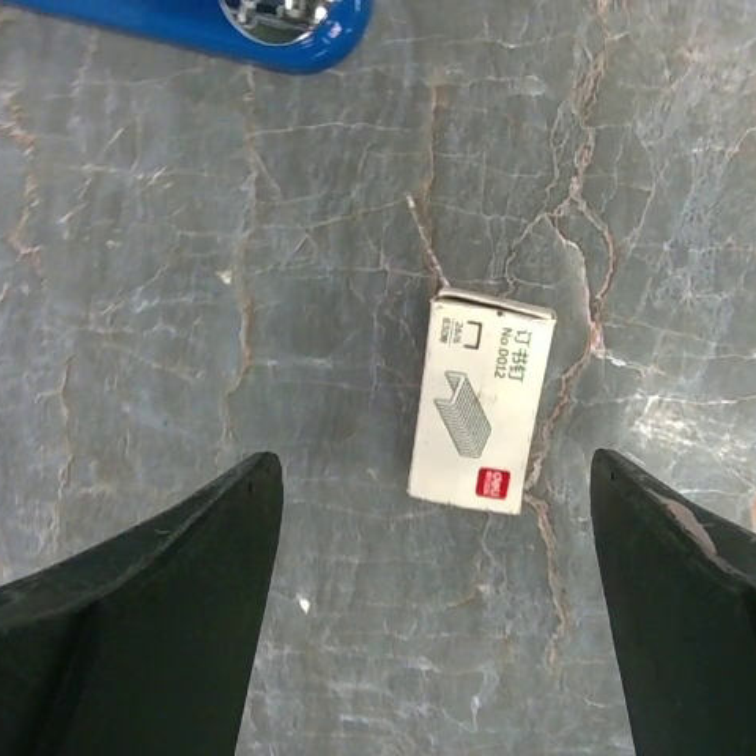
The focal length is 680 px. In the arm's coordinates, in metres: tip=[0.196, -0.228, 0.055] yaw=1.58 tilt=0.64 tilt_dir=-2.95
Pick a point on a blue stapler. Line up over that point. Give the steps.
Blue stapler: at (290, 35)
Where the gripper would land: (450, 422)
Offset right in the picture ≈ -0.038 m
Offset up in the picture ≈ 0.095 m
Picture right, in the arm's axes = (cos(yaw), sin(yaw)) = (cos(1.58), sin(1.58)) = (-0.009, 1.000)
Picture up, in the arm's axes = (-sin(yaw), cos(yaw)) = (-1.000, -0.009)
Move = offset right · picture right + offset up · picture up = -0.038 · (-0.009, 1.000) + 0.095 · (-1.000, -0.009) = (-0.095, -0.039) m
Goal = tip + move = (0.196, -0.228) + (-0.095, -0.039) = (0.101, -0.267) m
Length of the move = √((-0.095)² + (-0.039)²) = 0.103 m
Lined up to begin with (within 0.02 m)? 0.103 ≥ 0.02, so no
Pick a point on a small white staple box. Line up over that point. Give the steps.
Small white staple box: at (489, 334)
Where the gripper would land: (450, 422)
Offset right in the picture ≈ 0.010 m
Offset up in the picture ≈ 0.024 m
Picture right, in the arm's axes = (cos(yaw), sin(yaw)) = (cos(1.58), sin(1.58)) = (-0.009, 1.000)
Picture up, in the arm's axes = (-sin(yaw), cos(yaw)) = (-1.000, -0.009)
Move = offset right · picture right + offset up · picture up = 0.010 · (-0.009, 1.000) + 0.024 · (-1.000, -0.009) = (-0.024, 0.010) m
Goal = tip + move = (0.196, -0.228) + (-0.024, 0.010) = (0.172, -0.218) m
Length of the move = √((-0.024)² + 0.010²) = 0.026 m
Lined up to begin with (within 0.02 m)? 0.026 ≥ 0.02, so no
